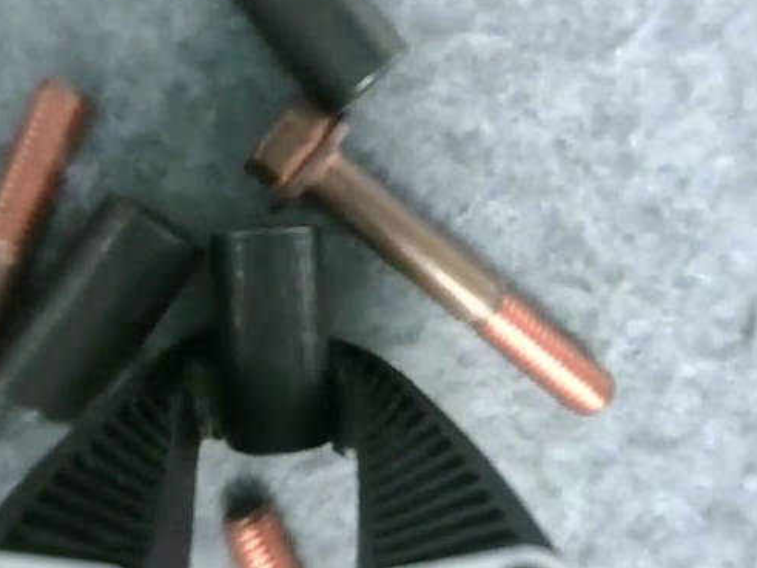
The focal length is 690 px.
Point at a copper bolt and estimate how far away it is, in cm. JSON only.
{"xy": [298, 158], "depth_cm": 11.8}
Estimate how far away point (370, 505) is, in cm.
9.0
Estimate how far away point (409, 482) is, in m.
0.092
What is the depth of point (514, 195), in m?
0.135
